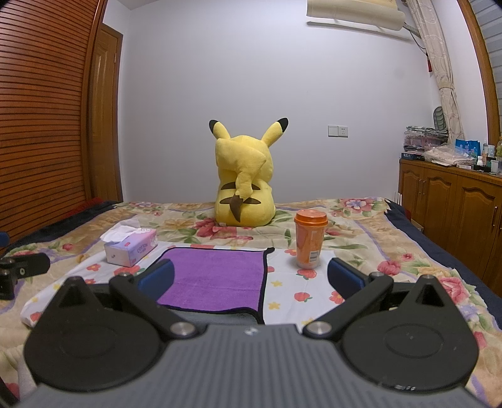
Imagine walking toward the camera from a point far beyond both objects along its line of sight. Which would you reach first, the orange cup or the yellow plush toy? The yellow plush toy.
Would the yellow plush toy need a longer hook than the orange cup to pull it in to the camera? Yes.
